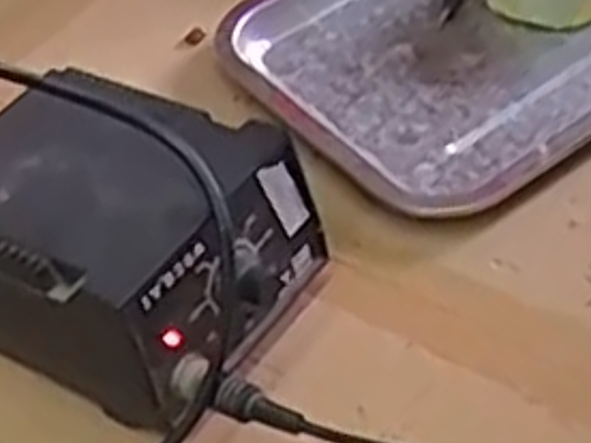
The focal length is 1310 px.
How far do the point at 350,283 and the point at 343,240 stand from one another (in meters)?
0.026

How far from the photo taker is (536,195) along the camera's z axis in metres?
0.634

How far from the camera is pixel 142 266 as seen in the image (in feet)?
1.680

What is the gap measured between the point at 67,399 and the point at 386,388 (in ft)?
0.451

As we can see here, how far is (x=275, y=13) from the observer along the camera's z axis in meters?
0.731

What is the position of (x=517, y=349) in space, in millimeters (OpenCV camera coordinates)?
(97, 56, 568)

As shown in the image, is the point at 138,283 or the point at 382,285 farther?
the point at 382,285

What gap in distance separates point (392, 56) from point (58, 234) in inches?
9.73

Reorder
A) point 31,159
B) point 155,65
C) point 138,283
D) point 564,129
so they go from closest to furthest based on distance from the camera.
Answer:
point 138,283
point 31,159
point 564,129
point 155,65

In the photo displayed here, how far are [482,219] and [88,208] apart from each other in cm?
19.4

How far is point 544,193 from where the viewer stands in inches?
25.01

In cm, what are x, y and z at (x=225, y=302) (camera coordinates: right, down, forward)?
(-2.8, 3.4, 54.9)

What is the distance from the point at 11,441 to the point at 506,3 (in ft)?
1.154

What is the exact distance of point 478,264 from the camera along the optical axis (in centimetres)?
60.6

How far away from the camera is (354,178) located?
2.105 ft

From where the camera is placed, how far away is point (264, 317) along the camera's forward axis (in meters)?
0.573

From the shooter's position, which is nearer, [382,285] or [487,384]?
[487,384]

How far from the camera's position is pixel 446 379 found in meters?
0.560

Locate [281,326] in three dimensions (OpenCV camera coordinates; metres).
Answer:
(-0.006, 0.047, 0.599)

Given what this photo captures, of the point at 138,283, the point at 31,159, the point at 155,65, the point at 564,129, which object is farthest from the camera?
the point at 155,65

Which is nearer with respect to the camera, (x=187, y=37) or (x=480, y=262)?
(x=480, y=262)

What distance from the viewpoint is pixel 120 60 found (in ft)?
2.517

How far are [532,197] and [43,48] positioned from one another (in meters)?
0.320
